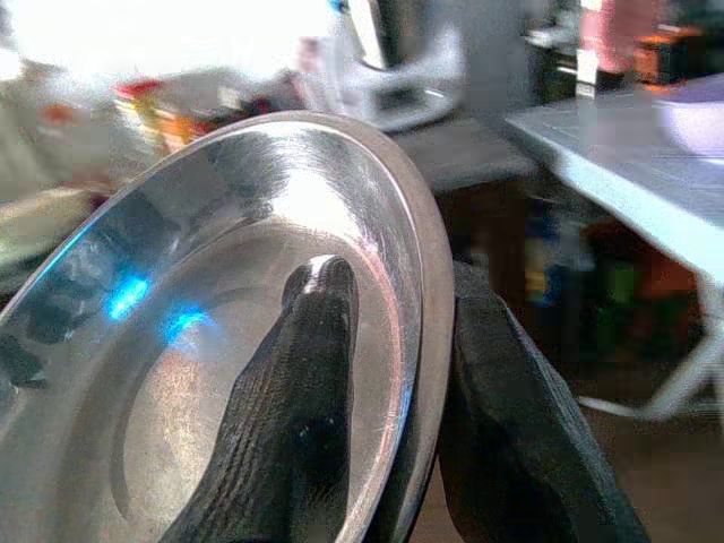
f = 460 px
depth reading for the point at (388, 174) (inches) = 4.2
range to the point at (179, 113) (inches) = 40.0
point-to-point distance the point at (388, 174)–the point at (395, 311) (inches) = 1.3
est. distance the point at (261, 37) to the point at (405, 415) (inches) = 45.8
the point at (112, 296) camera distance (inches) = 7.1
the point at (405, 415) depth (inches) = 2.6
direct distance the point at (112, 296)–the point at (179, 113) (inches) = 37.7
the point at (261, 37) distance from lens (inches) = 41.9
